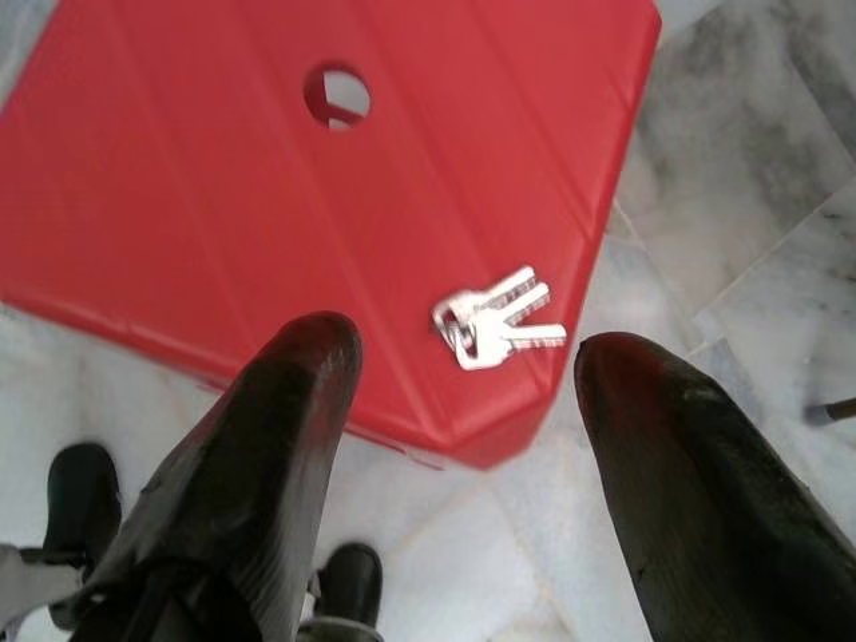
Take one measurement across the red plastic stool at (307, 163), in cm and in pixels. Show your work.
True size: about 26.5 cm
Edge pixels: (18, 82), (599, 245)
Size in the image = sqrt((599 - 18)^2 + (245 - 82)^2) = 603 px
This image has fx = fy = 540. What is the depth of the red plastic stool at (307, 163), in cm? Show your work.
Distance from the camera = focal length * true size / size in the image = 540 * 26.5 / 603 = 23.7 cm
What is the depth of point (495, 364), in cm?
22.0
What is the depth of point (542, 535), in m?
0.62
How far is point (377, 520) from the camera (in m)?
0.61
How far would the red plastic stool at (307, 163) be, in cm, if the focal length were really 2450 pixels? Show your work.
Distance from the camera = focal length * true size / size in the image = 2450 * 26.5 / 603 = 107.7 cm
